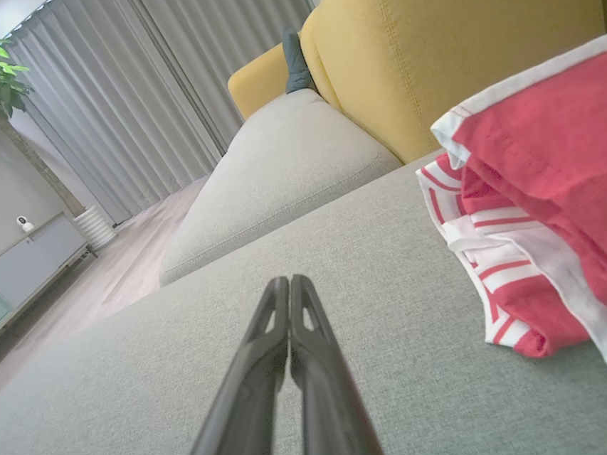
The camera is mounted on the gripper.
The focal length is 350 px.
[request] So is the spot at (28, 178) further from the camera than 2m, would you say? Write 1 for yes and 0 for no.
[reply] 1
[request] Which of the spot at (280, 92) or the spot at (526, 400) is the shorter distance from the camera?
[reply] The spot at (526, 400).
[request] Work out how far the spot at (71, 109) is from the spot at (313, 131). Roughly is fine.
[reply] 3.7m.
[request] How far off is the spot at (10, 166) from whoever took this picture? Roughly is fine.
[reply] 3.0m.
